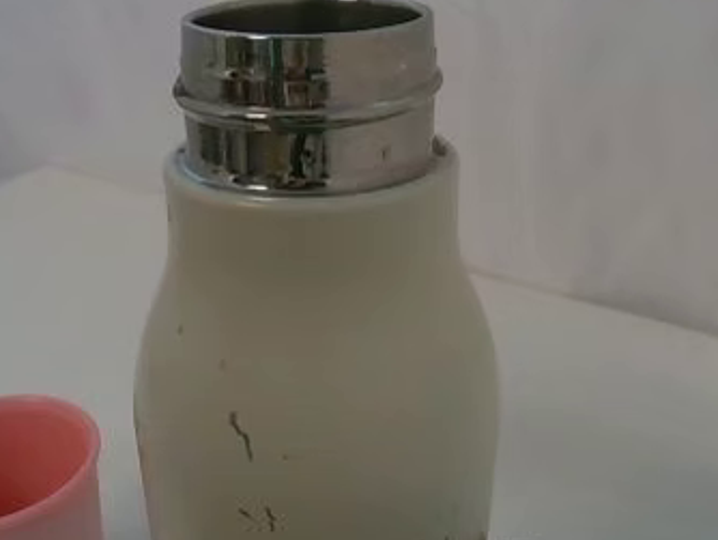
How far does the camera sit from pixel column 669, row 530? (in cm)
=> 34.4cm.
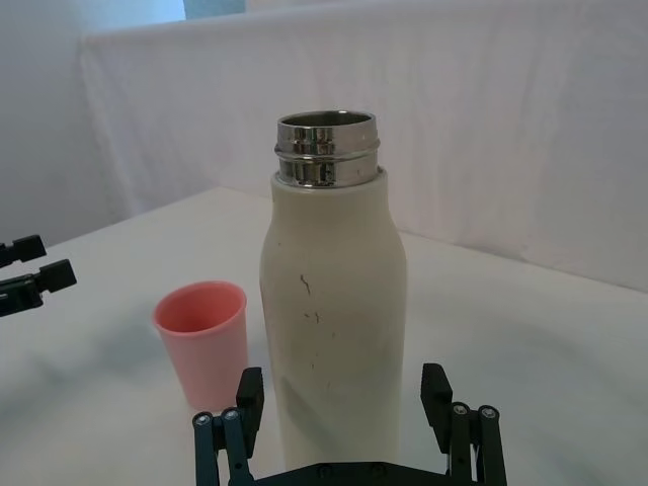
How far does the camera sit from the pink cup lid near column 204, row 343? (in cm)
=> 27.0cm.
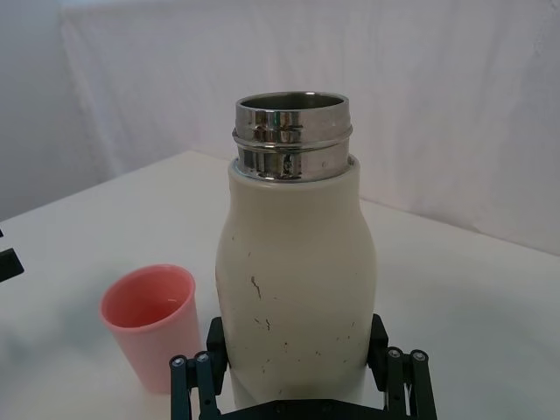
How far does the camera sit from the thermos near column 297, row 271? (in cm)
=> 11.6cm.
